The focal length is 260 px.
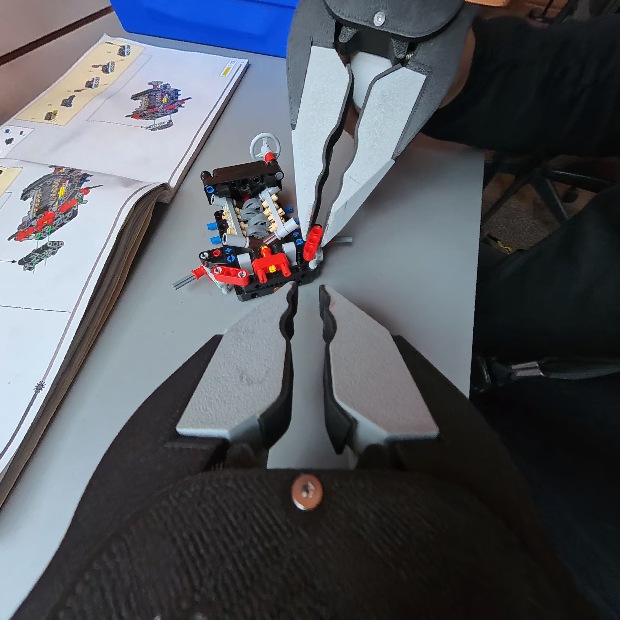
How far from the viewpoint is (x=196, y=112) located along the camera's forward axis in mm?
283

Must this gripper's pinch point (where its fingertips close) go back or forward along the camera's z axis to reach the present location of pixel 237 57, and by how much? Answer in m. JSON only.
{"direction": "forward", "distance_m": 0.205}

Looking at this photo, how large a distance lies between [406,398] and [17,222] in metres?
0.285

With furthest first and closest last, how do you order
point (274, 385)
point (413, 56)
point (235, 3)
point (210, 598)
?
point (235, 3)
point (413, 56)
point (274, 385)
point (210, 598)

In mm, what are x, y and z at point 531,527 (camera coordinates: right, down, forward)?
(41, 41, 49)

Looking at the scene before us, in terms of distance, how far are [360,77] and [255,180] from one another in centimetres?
8.8

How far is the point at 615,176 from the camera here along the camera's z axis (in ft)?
0.980

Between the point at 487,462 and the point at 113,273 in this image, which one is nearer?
the point at 487,462

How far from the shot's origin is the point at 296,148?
0.158 metres

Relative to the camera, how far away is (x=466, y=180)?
26.2cm

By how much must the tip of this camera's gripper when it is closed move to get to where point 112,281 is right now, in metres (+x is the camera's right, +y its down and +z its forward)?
(-0.136, -0.005, 0.026)

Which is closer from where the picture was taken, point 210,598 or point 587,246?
point 210,598

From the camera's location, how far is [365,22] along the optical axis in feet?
0.431

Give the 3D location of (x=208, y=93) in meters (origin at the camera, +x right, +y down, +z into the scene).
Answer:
(-0.118, -0.253, 0.303)

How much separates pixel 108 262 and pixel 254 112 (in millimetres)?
239

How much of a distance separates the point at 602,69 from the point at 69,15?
2.205ft

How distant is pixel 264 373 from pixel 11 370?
6.83 inches

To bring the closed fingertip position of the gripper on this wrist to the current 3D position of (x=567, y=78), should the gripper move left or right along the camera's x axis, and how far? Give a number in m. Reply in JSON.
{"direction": "right", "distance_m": 0.217}

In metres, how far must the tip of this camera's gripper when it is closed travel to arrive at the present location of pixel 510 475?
0.117

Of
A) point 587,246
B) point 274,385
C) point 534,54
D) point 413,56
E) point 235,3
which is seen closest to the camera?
point 274,385

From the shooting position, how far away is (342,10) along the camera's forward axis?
0.131 m

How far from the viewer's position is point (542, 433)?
5.54 inches

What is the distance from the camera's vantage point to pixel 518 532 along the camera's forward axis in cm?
4.8

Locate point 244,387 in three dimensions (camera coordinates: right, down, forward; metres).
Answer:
(-0.019, 0.022, 0.075)

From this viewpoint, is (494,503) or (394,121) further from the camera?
(394,121)

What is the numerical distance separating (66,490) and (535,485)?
0.798 ft

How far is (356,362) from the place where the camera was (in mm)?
84
